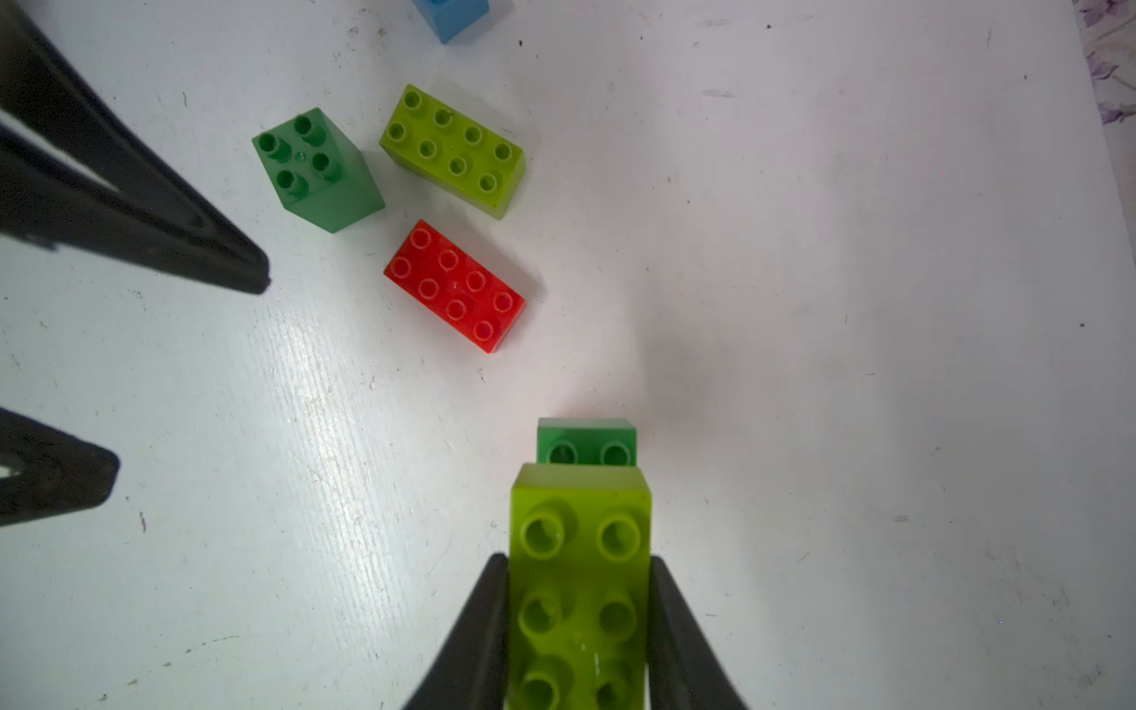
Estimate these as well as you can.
How long does the lime brick at (444, 146) measure from end to end? Measure in centimetres. Answer: 6.6
Estimate the distance from the camera to the lime brick at (444, 146). Measure in centimetres. Answer: 19.8
